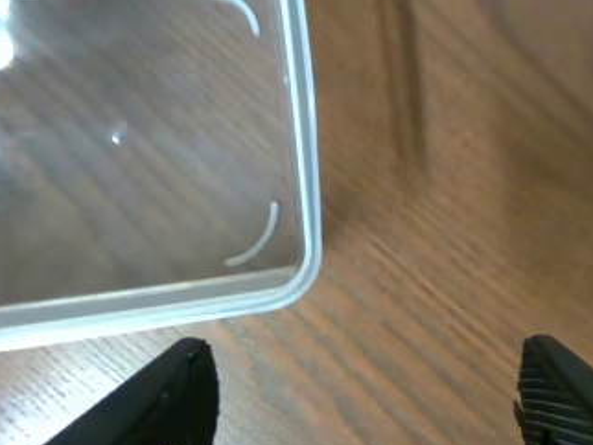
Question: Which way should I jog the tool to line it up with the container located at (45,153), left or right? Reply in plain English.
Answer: Relative to the end effector, the container falls on the left.

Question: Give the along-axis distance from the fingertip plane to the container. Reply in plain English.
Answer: Along the tool axis, the container sits beyond the tool tip by 0.203 m.

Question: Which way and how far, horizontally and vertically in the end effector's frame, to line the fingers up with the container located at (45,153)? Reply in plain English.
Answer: To line the gripper up with the container located at (45,153) in its own frame, it should move 0.159 m to the left and 0.047 m down.

